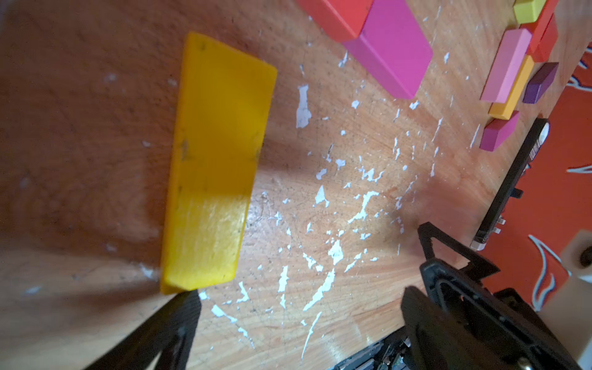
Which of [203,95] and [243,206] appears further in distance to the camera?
[243,206]

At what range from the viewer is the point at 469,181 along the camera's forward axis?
29.5 cm

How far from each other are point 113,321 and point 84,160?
0.216 ft

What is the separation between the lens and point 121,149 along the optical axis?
70 millimetres

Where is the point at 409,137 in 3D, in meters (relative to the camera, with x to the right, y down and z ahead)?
(0.089, -0.031, 0.168)

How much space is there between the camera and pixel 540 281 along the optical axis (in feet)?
1.581

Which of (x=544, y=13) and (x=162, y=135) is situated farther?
(x=544, y=13)

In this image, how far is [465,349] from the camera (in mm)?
60

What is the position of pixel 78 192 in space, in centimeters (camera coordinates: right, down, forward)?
(-7.2, 0.4, 6.7)

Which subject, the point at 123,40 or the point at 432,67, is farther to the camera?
the point at 432,67

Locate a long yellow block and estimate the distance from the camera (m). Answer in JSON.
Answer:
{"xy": [211, 160], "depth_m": 0.074}

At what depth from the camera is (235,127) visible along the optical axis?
0.245 ft

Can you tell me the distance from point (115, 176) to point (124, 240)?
0.081 ft

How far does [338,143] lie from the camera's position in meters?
0.126

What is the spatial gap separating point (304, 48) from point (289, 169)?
5.4 cm

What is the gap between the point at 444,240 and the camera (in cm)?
23.6

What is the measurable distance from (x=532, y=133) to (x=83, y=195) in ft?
2.004

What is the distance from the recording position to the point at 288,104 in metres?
0.099
